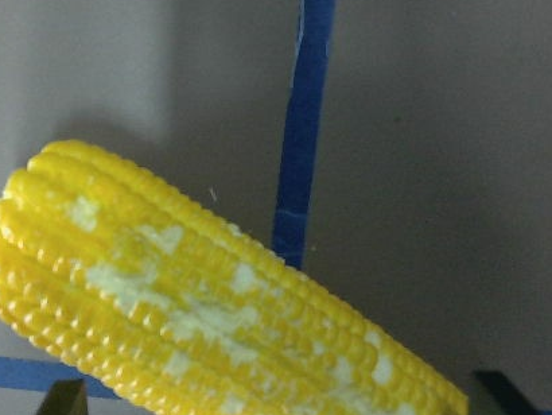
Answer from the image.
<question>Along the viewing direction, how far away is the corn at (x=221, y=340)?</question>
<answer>approximately 5.8 inches</answer>
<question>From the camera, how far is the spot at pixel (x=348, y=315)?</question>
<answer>approximately 6.6 inches</answer>
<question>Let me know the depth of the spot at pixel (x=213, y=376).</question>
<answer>approximately 5.8 inches</answer>
